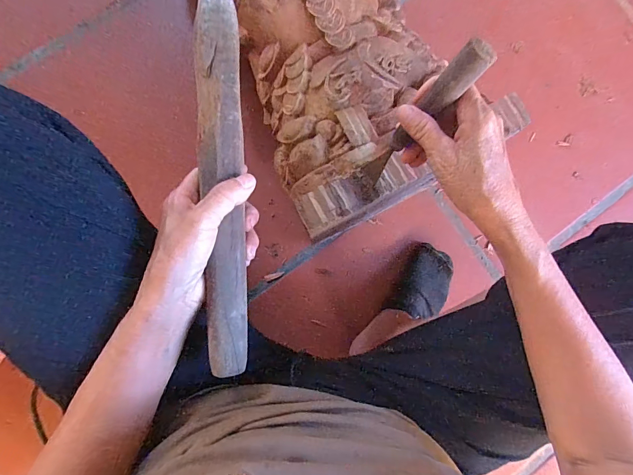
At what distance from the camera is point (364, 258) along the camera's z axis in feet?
2.02

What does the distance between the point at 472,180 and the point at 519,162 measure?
1.495ft

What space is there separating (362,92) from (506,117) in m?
0.17

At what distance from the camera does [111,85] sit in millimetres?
703

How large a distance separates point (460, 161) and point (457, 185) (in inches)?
0.75

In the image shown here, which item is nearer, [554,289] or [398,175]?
[554,289]

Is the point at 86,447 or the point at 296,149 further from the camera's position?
the point at 296,149

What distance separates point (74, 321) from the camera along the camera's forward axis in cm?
35.9

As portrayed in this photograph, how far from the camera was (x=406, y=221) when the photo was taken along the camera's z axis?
2.129 feet

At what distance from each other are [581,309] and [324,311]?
38.7cm

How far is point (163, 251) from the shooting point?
29.6 centimetres

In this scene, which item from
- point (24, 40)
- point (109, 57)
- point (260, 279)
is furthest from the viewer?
point (24, 40)

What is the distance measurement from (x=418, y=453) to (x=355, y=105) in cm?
35.2

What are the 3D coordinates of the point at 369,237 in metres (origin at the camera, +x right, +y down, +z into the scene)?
(0.091, 0.000, 0.620)

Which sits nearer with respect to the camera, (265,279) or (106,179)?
(106,179)

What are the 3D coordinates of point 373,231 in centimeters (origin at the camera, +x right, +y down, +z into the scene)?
(9.8, -1.0, 62.0)

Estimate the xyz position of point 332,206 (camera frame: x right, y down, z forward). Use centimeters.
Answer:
(1.8, -3.3, 40.3)

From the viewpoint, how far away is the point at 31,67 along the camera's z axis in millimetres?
621

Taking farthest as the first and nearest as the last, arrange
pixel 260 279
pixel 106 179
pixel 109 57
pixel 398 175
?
pixel 109 57
pixel 260 279
pixel 398 175
pixel 106 179

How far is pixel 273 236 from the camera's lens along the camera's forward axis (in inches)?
24.52

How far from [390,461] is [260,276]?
391 millimetres

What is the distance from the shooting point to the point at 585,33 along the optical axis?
652 mm

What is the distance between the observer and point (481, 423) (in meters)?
0.37
